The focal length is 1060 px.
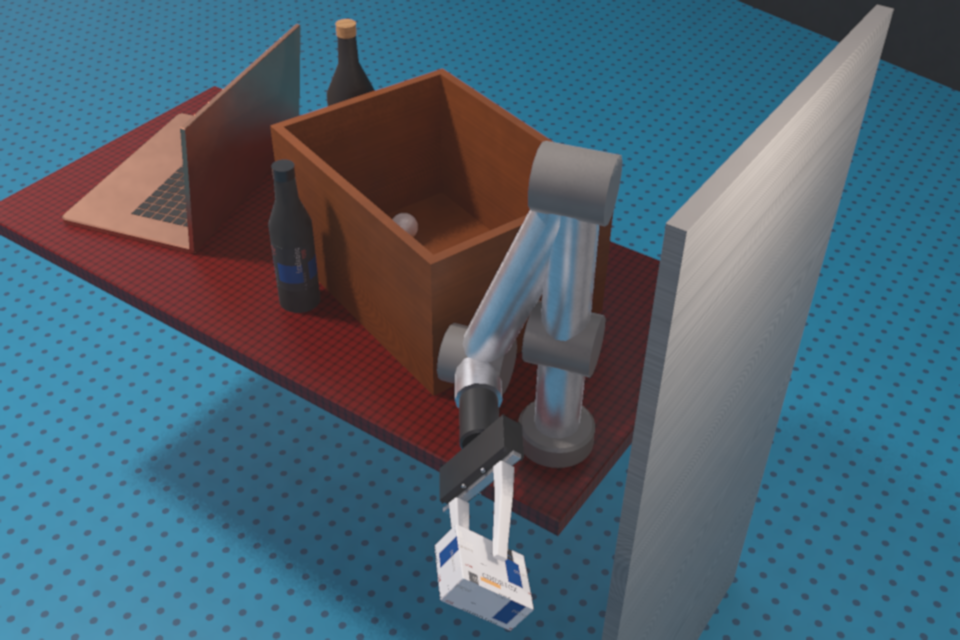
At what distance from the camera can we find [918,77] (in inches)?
137.56

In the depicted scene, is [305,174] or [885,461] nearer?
[305,174]

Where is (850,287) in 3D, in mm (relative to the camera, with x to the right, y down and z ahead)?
(925, -81, 2640)

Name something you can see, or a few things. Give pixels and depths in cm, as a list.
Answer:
- box [482, 578]: 104.1 cm

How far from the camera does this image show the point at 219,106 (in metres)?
1.557

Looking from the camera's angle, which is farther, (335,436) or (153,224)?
(335,436)

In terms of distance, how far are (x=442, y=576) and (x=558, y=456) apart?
0.948 feet

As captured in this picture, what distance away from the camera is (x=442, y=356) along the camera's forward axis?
129.0 centimetres

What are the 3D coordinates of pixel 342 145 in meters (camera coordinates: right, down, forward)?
(-0.206, -0.262, 1.587)

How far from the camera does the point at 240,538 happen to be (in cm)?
202.8

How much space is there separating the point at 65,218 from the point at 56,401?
2.465ft

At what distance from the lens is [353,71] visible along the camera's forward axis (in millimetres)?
1608

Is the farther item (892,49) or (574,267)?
(892,49)

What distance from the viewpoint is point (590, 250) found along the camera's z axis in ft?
3.666

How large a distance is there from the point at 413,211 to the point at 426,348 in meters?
0.421

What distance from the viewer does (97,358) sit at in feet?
7.900

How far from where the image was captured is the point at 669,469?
118.1 cm

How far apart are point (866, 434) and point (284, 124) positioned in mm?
1433
